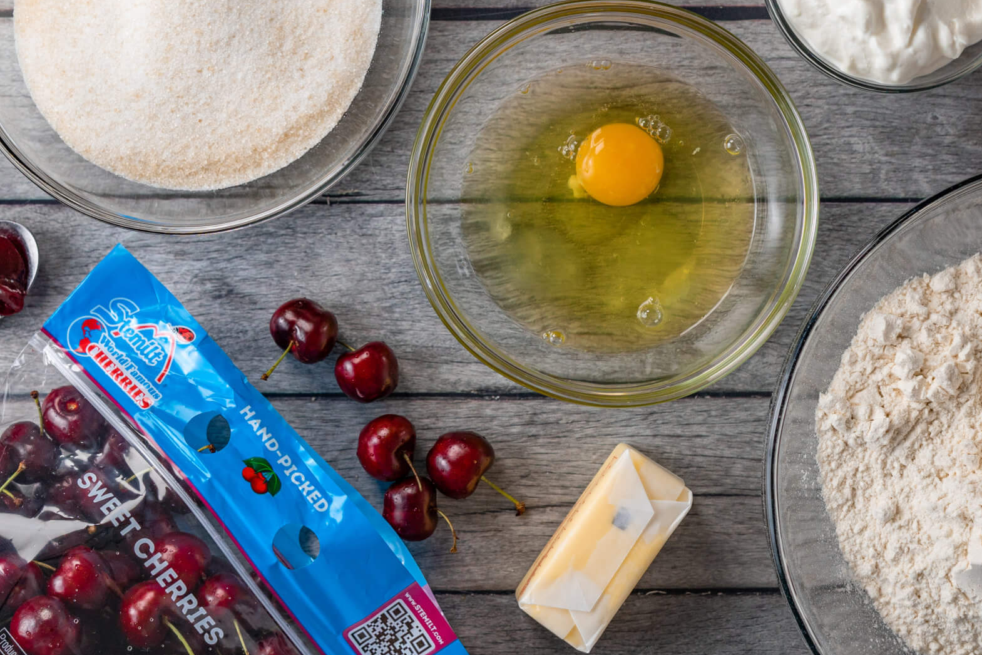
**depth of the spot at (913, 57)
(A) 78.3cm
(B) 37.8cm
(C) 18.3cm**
B

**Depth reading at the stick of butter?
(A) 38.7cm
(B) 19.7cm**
A

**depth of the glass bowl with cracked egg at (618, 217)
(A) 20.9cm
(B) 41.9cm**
B

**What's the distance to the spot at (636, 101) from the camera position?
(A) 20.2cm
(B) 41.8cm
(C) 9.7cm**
B

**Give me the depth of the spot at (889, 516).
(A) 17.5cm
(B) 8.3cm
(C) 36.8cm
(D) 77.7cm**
C

